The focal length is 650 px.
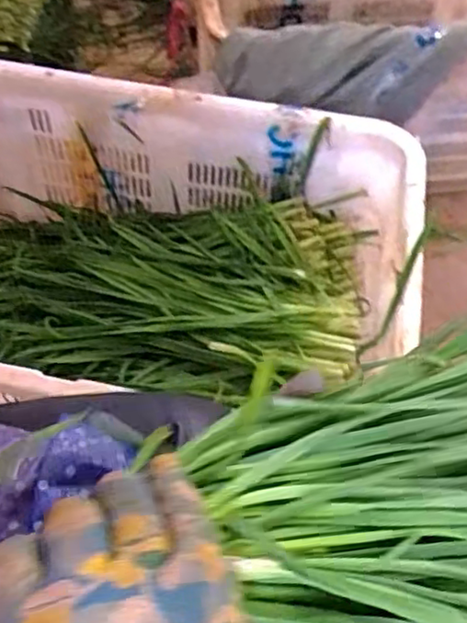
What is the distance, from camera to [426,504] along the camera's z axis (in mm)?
327

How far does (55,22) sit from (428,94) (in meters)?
0.791

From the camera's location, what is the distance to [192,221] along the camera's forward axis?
917mm

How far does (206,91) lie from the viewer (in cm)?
84.7

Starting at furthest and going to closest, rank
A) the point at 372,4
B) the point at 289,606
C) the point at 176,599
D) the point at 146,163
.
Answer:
1. the point at 372,4
2. the point at 146,163
3. the point at 289,606
4. the point at 176,599

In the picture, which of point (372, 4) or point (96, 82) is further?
point (372, 4)

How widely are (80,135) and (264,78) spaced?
262mm

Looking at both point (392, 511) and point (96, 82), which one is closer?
point (392, 511)

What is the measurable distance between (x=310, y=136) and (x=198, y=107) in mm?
146

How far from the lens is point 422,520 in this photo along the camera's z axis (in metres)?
0.322

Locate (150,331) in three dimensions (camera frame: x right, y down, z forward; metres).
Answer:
(-0.098, 0.024, 0.767)

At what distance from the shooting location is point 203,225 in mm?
900

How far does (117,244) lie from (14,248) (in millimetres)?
169

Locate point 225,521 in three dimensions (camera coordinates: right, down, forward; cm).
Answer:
(-0.4, 9.3, 28.4)

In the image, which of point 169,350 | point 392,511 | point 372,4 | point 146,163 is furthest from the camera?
point 372,4

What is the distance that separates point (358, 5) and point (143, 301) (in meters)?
0.840

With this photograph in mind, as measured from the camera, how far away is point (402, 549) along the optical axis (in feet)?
1.009

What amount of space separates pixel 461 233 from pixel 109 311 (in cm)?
69.3

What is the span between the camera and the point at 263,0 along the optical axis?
4.196 ft

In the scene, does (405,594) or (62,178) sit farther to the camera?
(62,178)

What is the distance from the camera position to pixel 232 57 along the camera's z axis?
87.9cm

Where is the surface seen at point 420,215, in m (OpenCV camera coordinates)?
(0.212, -0.109, 0.755)

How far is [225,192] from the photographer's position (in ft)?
3.090
